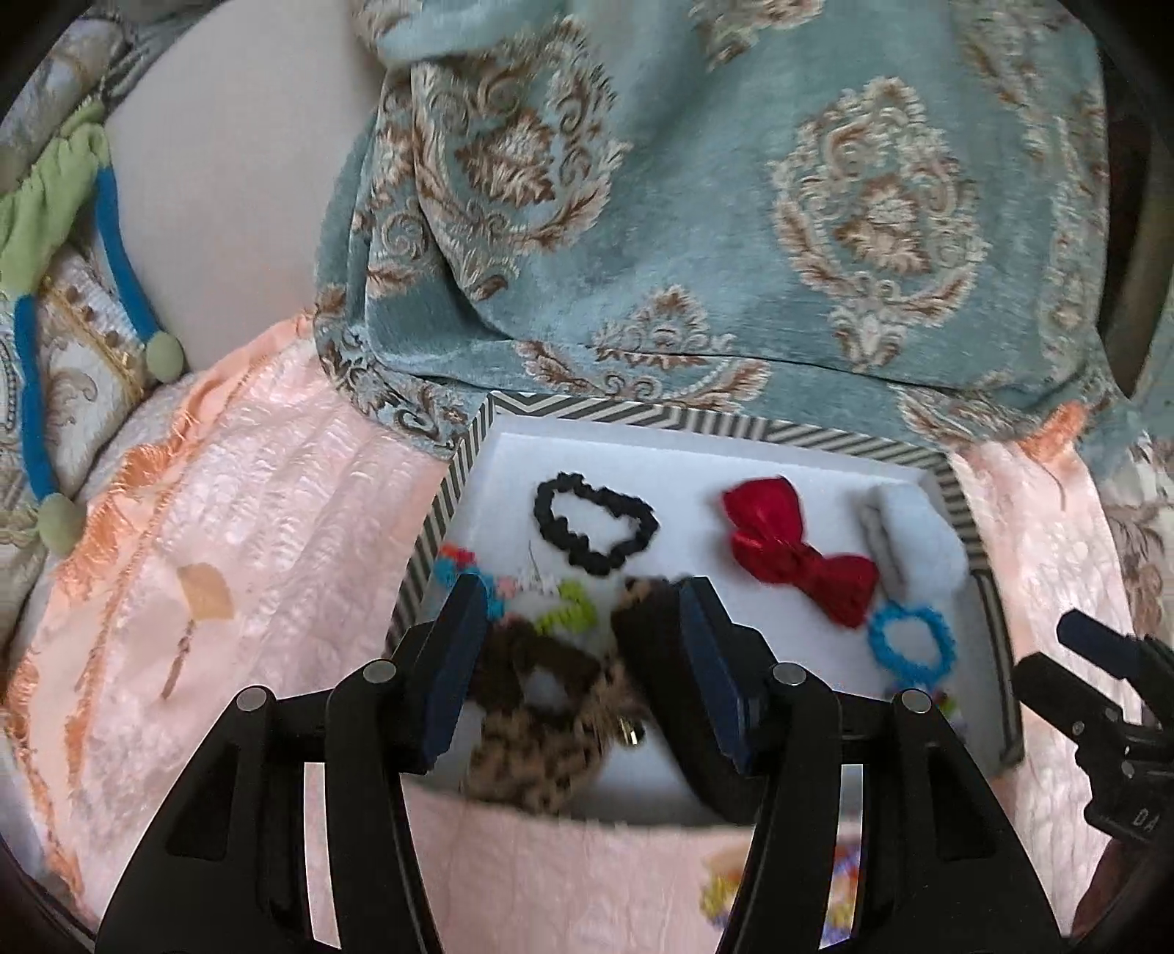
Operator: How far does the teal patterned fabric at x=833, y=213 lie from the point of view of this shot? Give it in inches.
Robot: 10.3 inches.
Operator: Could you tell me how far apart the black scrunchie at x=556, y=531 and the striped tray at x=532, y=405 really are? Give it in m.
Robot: 0.086 metres.
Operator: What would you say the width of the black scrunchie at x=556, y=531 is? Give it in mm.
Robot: 67 millimetres.
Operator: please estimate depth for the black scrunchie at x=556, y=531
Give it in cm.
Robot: 24.5 centimetres.
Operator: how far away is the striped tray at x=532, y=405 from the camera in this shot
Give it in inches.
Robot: 11.1 inches.
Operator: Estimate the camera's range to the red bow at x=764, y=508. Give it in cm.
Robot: 23.4 centimetres.
